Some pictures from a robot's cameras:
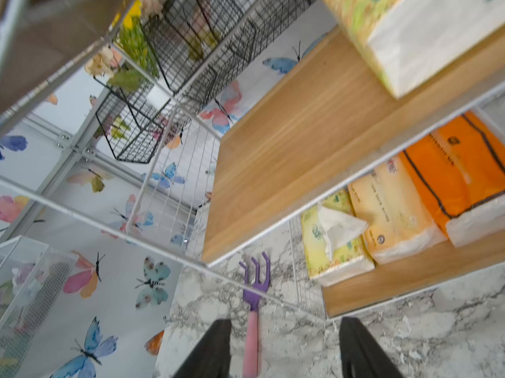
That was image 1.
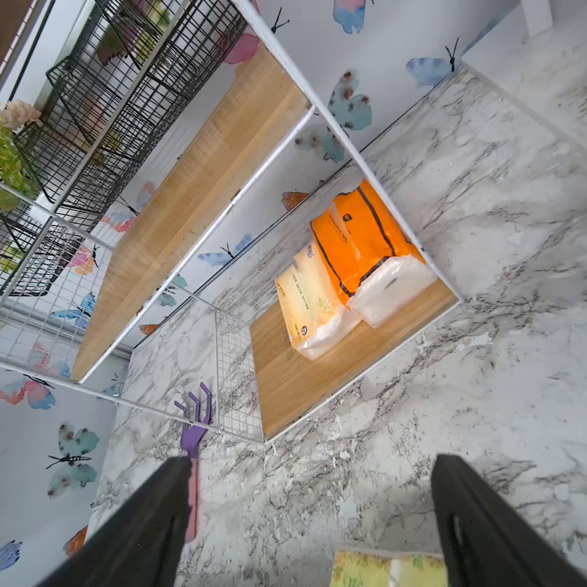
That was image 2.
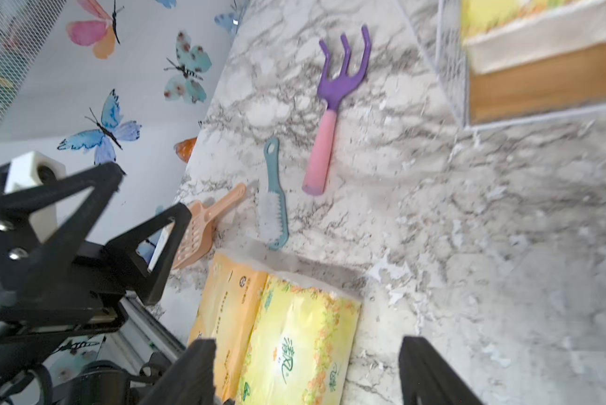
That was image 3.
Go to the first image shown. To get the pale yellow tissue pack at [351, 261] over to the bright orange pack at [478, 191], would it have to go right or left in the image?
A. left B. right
B

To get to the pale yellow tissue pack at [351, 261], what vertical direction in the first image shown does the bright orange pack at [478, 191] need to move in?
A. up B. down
B

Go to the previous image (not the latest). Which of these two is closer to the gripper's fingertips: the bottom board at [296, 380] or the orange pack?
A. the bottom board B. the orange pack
B

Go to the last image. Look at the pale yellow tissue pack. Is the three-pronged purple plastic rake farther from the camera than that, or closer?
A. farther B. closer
A

